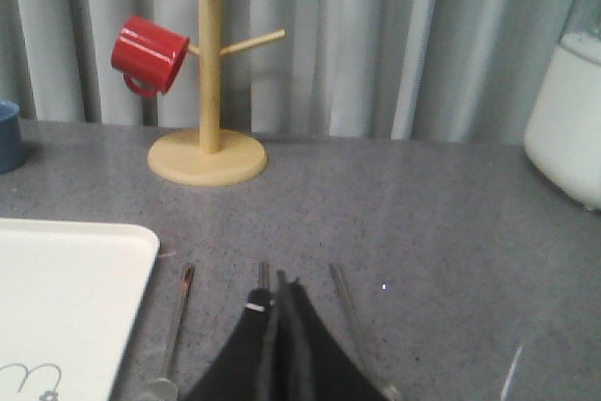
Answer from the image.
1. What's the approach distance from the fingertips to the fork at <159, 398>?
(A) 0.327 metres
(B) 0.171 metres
B
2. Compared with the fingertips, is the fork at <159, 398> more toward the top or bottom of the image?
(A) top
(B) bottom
B
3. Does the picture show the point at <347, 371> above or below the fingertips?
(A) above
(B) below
B
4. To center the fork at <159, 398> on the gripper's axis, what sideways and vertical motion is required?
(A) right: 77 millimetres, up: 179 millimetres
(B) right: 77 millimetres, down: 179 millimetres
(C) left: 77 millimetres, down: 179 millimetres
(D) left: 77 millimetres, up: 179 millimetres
C
